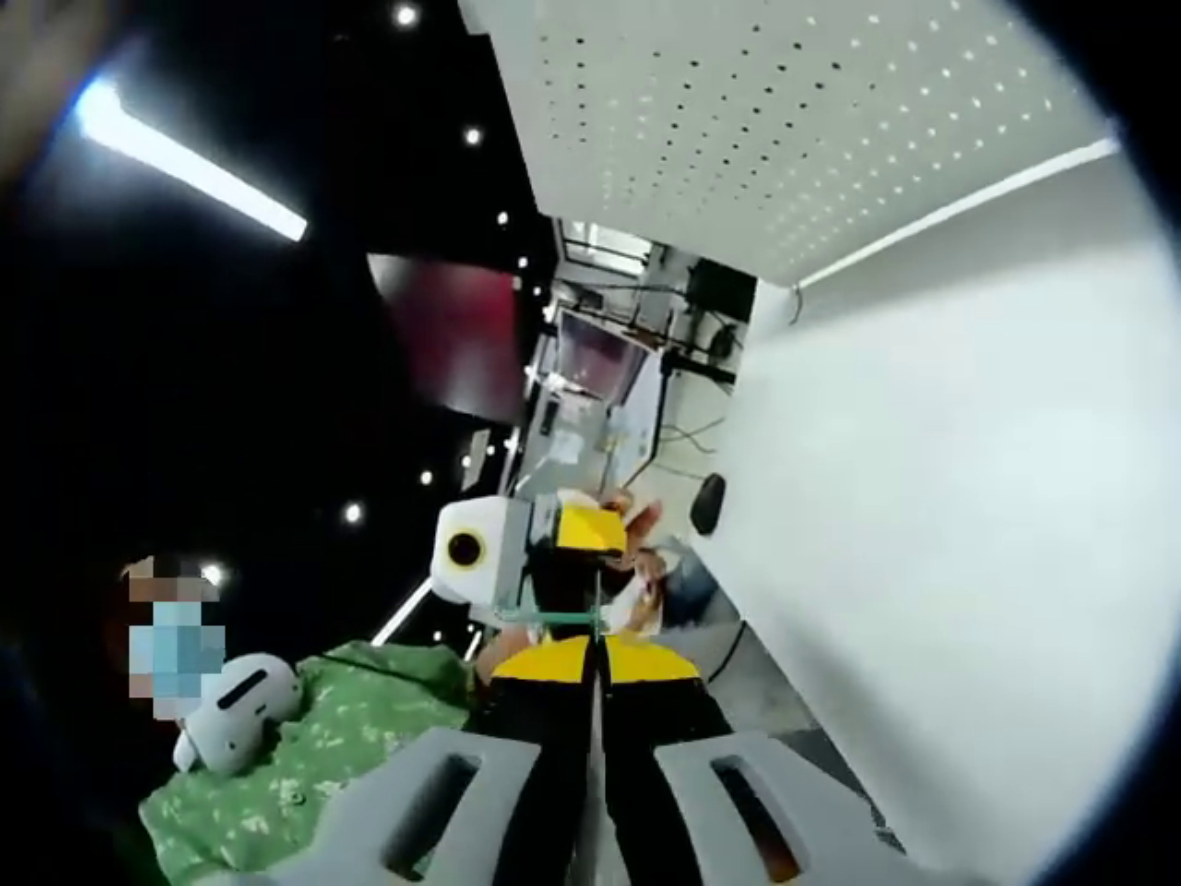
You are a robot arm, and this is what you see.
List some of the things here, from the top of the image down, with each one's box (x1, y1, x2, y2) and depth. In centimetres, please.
- red display screen: [369, 255, 524, 425]; 78.4 cm
- computer monitor: [555, 312, 651, 406]; 94.7 cm
- black computer mouse: [690, 474, 725, 535]; 58.2 cm

